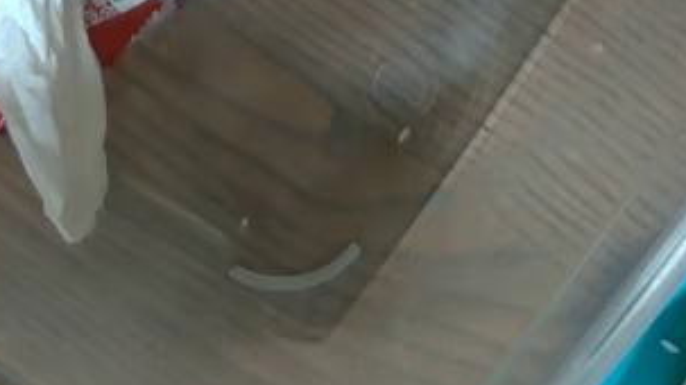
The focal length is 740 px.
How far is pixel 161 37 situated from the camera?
20.6 centimetres

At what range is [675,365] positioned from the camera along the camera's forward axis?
22.6 centimetres

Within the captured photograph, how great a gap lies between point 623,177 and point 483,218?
41 mm

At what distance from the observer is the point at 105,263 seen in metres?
0.218

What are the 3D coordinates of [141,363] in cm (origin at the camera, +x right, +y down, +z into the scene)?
(-6.3, 5.3, 22.5)

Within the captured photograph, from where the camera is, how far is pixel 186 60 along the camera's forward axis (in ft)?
0.682

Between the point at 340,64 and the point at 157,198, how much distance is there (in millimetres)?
67

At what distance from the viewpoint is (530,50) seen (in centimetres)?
21.3

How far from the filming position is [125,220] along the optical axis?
0.708ft

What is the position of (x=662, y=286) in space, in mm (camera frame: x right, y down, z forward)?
(50, 15, 123)

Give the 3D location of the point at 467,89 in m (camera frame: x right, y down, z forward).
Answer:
(0.035, -0.030, 0.214)

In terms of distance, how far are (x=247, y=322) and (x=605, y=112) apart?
12.1 cm

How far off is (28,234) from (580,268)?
166 millimetres

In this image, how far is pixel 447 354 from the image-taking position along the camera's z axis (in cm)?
22.9

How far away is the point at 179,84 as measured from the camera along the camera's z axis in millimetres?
209

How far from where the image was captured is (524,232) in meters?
0.223

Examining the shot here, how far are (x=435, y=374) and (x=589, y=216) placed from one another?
0.215 feet

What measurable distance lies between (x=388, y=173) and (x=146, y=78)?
0.076 m
